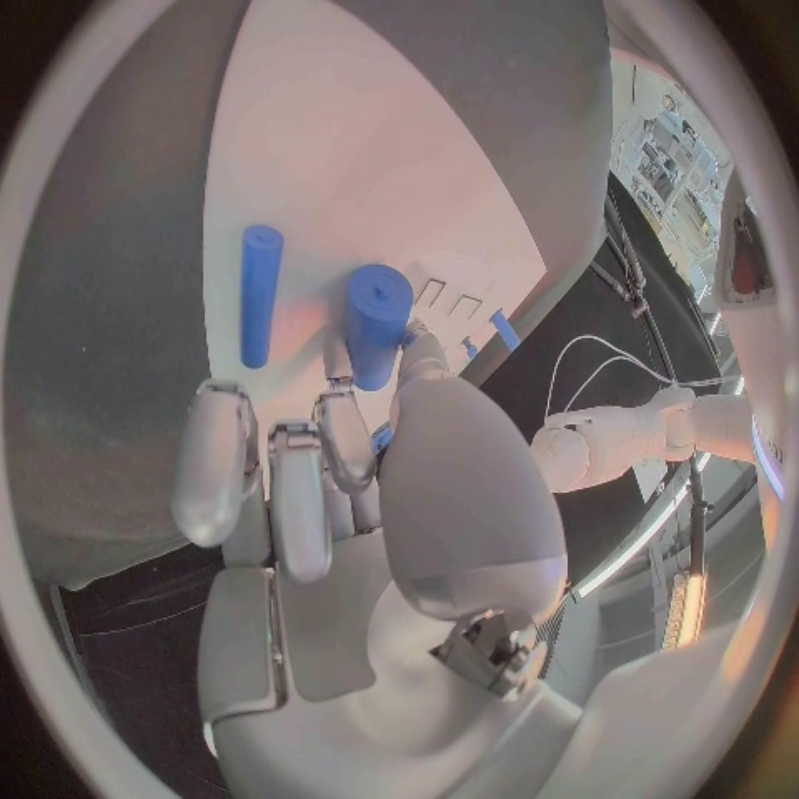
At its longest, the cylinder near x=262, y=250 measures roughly 1.9 inches.
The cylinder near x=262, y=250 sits 2.3 inches from the camera.
